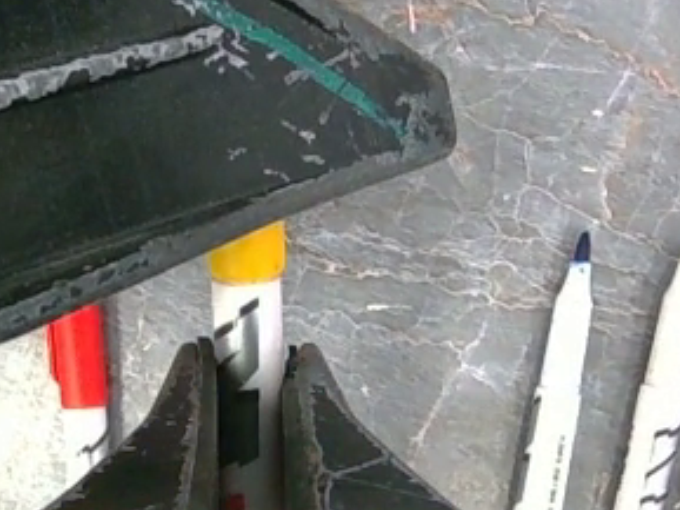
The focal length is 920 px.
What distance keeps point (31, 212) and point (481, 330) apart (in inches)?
5.32

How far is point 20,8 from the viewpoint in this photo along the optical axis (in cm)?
9.5

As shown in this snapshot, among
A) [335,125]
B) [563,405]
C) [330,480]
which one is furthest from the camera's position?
[563,405]

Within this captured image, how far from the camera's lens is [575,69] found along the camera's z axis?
0.714 ft

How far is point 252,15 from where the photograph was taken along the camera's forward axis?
0.360 feet

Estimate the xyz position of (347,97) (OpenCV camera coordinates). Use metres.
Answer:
(0.001, -0.020, 0.117)

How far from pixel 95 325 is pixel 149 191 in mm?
112

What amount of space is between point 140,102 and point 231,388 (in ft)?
0.14

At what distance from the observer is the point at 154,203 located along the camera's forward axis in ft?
0.35

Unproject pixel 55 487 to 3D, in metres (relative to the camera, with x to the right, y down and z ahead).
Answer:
(-0.068, 0.056, 0.214)

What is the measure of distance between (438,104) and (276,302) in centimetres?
3.7

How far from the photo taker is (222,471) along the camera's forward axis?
0.09 meters

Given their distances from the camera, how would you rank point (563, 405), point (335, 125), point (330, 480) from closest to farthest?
point (330, 480)
point (335, 125)
point (563, 405)

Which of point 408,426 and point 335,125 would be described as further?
point 408,426

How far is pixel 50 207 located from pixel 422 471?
136mm

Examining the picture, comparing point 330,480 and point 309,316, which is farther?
point 309,316

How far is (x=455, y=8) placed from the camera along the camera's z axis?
8.63 inches

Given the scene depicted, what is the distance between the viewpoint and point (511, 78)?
0.715 feet

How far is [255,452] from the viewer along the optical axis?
0.323 feet

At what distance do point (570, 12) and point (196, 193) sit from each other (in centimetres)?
13.9

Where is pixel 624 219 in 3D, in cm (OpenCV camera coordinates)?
(6.5, -0.8, 21.5)

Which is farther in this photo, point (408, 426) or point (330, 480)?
point (408, 426)

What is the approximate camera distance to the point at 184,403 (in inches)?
4.45
